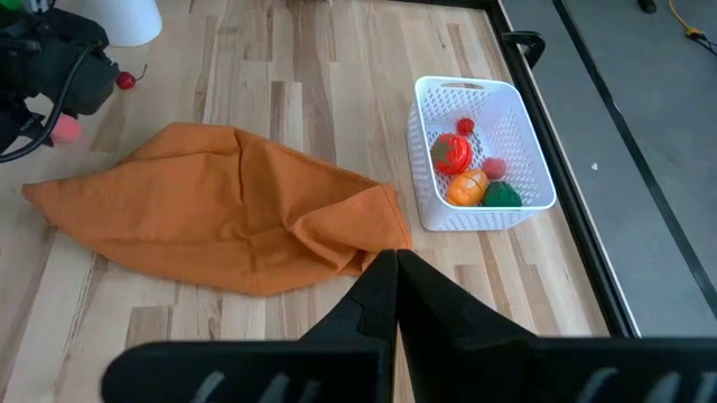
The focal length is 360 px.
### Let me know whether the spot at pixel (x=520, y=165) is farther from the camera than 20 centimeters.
yep

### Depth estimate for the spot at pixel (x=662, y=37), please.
Roughly 242.5 centimeters from the viewpoint.

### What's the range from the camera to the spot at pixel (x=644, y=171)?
About 180.8 centimeters.

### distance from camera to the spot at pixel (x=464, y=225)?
The camera is 45.1 centimeters from the spot at pixel (x=464, y=225).

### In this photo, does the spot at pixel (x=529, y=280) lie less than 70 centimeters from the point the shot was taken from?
yep

